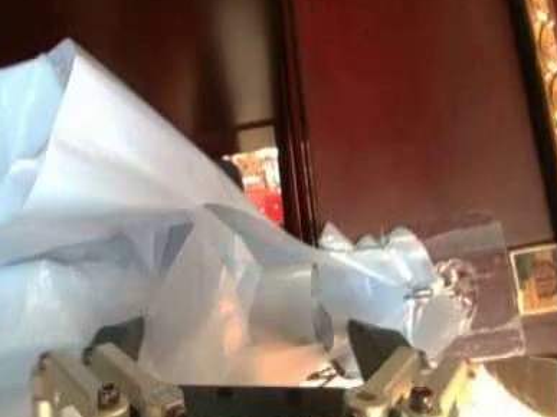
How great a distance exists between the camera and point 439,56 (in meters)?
0.295

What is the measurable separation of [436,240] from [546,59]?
0.099 metres

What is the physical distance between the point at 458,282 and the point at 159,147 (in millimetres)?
175

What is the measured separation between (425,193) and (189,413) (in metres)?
0.192

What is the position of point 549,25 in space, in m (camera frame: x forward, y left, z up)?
(0.284, -0.154, 0.080)

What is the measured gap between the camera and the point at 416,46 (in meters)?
0.296

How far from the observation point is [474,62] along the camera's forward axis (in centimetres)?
29.3

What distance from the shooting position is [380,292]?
9.86 inches

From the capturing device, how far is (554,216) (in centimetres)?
28.0

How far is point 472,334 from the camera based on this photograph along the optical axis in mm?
273

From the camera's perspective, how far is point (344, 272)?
0.246 meters

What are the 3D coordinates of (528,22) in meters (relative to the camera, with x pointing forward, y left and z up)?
(0.287, -0.145, 0.082)

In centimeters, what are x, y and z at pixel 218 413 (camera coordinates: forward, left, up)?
(14.5, 1.9, -4.7)

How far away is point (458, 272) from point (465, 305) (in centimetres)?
1.4

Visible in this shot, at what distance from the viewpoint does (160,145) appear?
239mm

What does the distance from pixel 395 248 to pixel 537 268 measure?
0.264 ft

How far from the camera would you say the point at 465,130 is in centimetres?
28.9

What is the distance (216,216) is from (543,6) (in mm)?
211
